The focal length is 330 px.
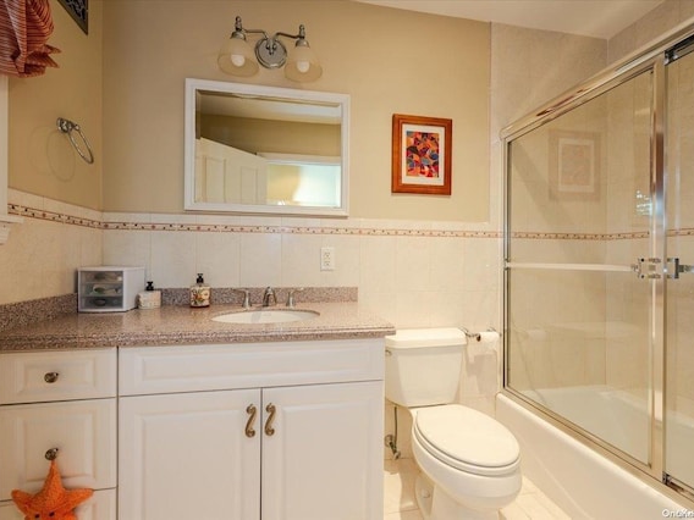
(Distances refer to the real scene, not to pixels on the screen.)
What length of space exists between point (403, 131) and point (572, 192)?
105 cm

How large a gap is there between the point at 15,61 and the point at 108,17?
31.9 inches

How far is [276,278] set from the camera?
165cm

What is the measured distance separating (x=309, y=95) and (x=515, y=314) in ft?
5.32

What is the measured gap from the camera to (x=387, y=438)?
1.77 meters

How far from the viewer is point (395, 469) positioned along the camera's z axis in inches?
67.2

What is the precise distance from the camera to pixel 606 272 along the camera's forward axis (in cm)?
191

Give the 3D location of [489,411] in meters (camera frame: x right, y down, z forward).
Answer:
(0.80, 0.85, 1.89)

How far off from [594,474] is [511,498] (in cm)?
51

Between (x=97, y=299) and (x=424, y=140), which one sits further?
(x=424, y=140)

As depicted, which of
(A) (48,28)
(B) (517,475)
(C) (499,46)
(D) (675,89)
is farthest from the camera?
(C) (499,46)

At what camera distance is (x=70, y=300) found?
129 cm

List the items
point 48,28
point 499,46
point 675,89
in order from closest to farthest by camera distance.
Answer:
1. point 48,28
2. point 675,89
3. point 499,46

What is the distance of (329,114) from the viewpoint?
5.53 ft

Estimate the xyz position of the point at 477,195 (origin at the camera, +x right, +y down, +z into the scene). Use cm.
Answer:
(72, -36, 188)

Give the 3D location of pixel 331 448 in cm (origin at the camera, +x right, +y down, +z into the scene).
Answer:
(-5, 63, 112)

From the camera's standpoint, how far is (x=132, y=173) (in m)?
1.53

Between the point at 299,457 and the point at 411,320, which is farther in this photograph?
the point at 411,320

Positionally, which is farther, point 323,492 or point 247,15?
point 247,15

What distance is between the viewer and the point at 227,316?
144 cm

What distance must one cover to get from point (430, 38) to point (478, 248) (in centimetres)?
117

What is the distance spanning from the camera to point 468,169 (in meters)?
1.87

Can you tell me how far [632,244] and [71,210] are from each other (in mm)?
2686
